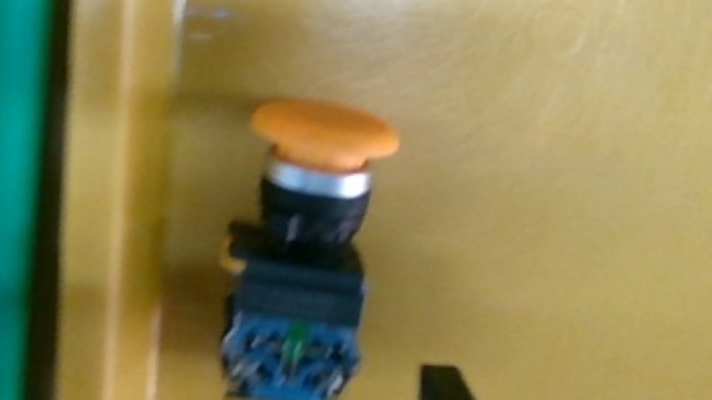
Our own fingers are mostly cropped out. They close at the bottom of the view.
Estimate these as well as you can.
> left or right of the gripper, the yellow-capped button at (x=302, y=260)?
right
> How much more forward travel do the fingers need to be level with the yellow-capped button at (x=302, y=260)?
46 mm
